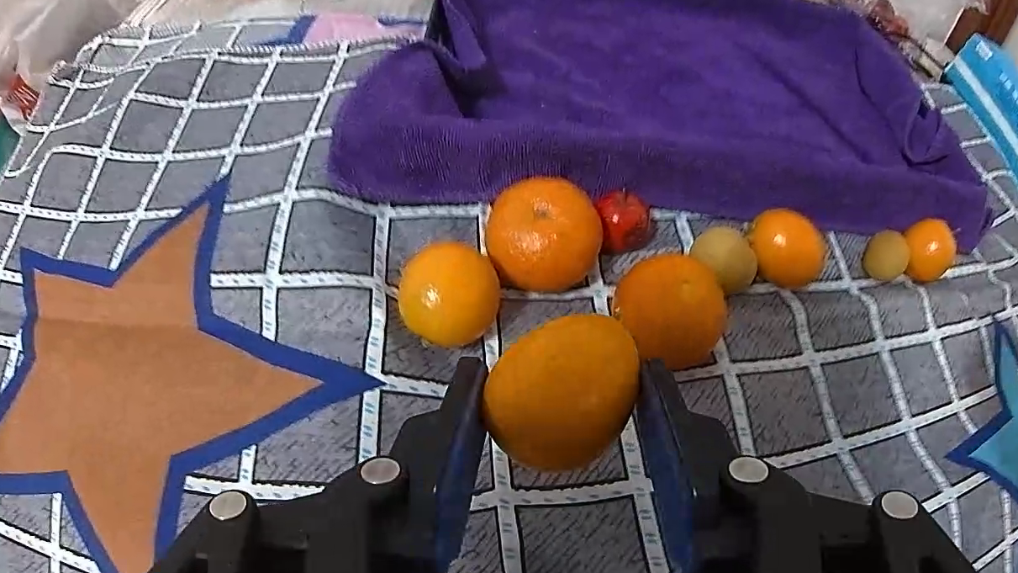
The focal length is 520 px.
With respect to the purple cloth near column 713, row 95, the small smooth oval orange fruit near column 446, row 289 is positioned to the left in the frame.
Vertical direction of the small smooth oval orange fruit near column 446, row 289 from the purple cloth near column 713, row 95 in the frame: down
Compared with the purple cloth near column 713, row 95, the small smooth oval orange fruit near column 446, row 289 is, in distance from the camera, closer.
